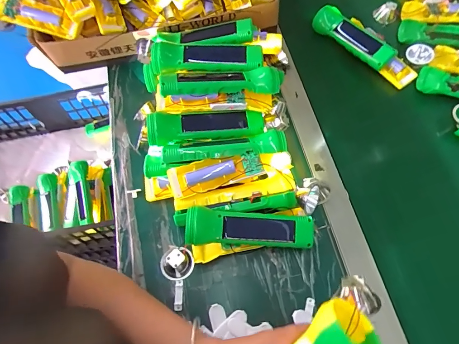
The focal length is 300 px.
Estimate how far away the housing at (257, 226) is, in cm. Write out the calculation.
Opposite edges: (185, 226), (314, 229)
True size ~ 17.1 cm
Size in pixels = sqrt((314 - 185)**2 + (229 - 226)**2) = 129 px
Distance from the camera = focal length * true size / size in pixels = 300 * 17.1 / 129 = 39.8 cm
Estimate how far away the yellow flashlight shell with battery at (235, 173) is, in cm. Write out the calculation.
Opposite edges: (169, 185), (288, 153)
True size ~ 16.8 cm
Size in pixels = sqrt((288 - 169)**2 + (185 - 153)**2) = 123 px
Distance from the camera = focal length * true size / size in pixels = 300 * 16.8 / 123 = 41.0 cm
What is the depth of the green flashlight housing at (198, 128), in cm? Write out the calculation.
Opposite edges: (146, 128), (264, 126)
True size ~ 17.1 cm
Size in pixels = sqrt((264 - 146)**2 + (128 - 126)**2) = 118 px
Distance from the camera = focal length * true size / size in pixels = 300 * 17.1 / 118 = 43.5 cm
